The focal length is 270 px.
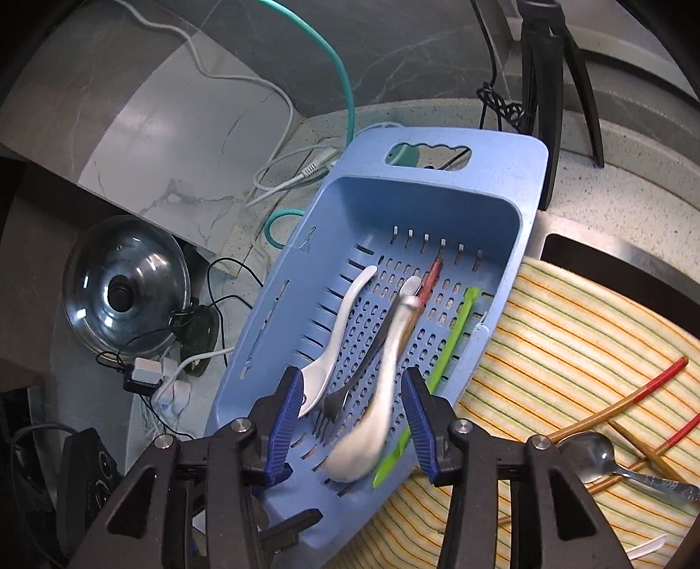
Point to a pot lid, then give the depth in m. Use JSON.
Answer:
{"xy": [125, 285], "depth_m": 0.374}

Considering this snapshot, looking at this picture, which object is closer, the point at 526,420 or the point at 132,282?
the point at 526,420

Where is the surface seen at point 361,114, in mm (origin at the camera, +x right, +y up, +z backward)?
(15, 278, -326)

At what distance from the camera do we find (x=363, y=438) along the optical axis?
190 millimetres

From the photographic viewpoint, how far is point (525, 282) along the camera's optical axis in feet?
0.498

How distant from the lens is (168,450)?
6.0cm

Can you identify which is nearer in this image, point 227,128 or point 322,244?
point 322,244

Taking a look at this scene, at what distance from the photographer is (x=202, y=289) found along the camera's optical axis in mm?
505

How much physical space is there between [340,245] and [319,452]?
0.203 metres

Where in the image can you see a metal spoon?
(591, 451)

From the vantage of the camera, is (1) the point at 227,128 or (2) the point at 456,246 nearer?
(2) the point at 456,246

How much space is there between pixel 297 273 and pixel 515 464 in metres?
0.218

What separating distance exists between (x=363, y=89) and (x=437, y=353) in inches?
13.54

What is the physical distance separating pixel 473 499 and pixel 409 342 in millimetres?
173

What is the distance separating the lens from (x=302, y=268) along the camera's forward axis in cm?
24.1

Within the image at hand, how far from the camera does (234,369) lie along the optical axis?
22.8 cm

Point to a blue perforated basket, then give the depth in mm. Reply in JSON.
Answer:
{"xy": [495, 206], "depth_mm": 142}

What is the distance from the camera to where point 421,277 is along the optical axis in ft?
0.761

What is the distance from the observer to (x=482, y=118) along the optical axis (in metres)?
0.191

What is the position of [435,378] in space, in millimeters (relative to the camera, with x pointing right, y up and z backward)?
(64, -57, -194)
